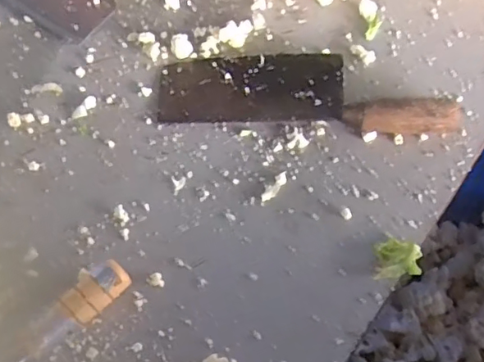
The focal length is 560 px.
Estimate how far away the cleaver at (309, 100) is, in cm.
51.1
